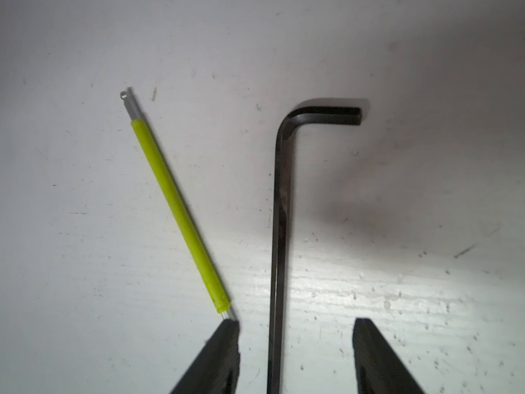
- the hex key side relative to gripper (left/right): right
